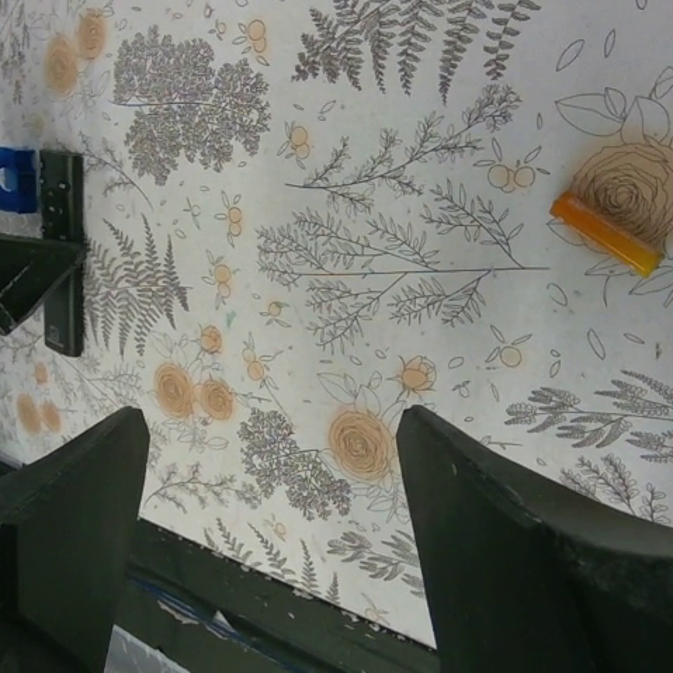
Measured left/right from the fingertips, the orange battery sits 11.6 cm right.
